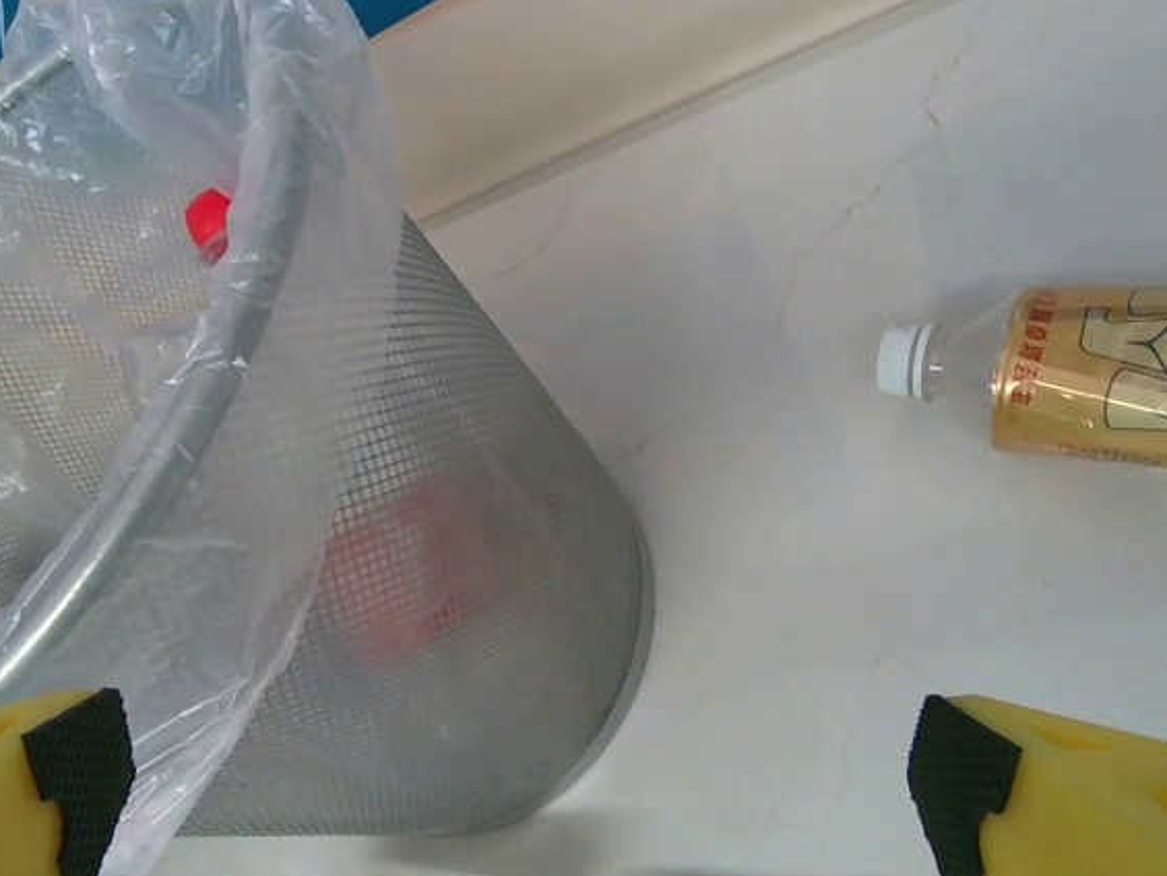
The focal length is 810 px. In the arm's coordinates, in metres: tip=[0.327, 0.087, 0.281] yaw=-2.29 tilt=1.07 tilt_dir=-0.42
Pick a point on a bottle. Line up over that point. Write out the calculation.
Bottle: pixel (1068, 370)
Spot straight below the gripper: (867, 862)
Gap right in the picture ≈ 0.104 m
Gap up in the picture ≈ 0.147 m
Picture right, in the arm's axes = (cos(yaw), sin(yaw)) = (cos(-2.29), sin(-2.29)) = (-0.659, -0.752)
Picture up, in the arm's axes = (-sin(yaw), cos(yaw)) = (0.752, -0.659)
Move = gap right × picture right + gap up × picture up = 0.104 × (-0.659, -0.752) + 0.147 × (0.752, -0.659) = (0.042, -0.175) m
Goal = tip + move = (0.327, 0.087) + (0.042, -0.175) = (0.369, -0.088) m
Distance to move = √(0.042² + (-0.175)²) = 0.180 m
Already lined up (within 0.02 m)? 0.180 ≥ 0.02, so no
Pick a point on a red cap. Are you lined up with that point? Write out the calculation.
Red cap: pixel (207, 215)
Spot straight below the gripper: (867, 862)
Gap right in the picture ≈ -0.163 m
Gap up in the picture ≈ 0.211 m
Picture right, in the arm's axes = (cos(yaw), sin(yaw)) = (cos(-2.29), sin(-2.29)) = (-0.659, -0.752)
Picture up, in the arm's axes = (-sin(yaw), cos(yaw)) = (0.752, -0.659)
Move = gap right × picture right + gap up × picture up = -0.163 × (-0.659, -0.752) + 0.211 × (0.752, -0.659) = (0.266, -0.016) m
Goal = tip + move = (0.327, 0.087) + (0.266, -0.016) = (0.593, 0.071) m
Distance to move = √(0.266² + (-0.016)²) = 0.266 m
Lined up (within 0.02 m)? 0.266 ≥ 0.02, so no
